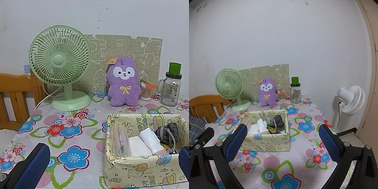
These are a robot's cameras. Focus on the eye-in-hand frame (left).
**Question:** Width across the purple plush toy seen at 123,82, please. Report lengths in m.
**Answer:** Probably around 0.130m.

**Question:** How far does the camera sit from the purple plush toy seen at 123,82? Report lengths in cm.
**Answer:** I'd estimate 62.6cm.

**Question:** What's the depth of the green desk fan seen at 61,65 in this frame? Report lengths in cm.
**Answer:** Maybe 47.4cm.

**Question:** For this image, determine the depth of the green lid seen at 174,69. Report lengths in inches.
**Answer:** Approximately 23.4in.

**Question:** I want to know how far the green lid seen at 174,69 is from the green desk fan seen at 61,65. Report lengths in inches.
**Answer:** Approximately 17.2in.

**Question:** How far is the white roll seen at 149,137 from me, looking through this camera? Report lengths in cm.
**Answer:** I'd say 32.1cm.

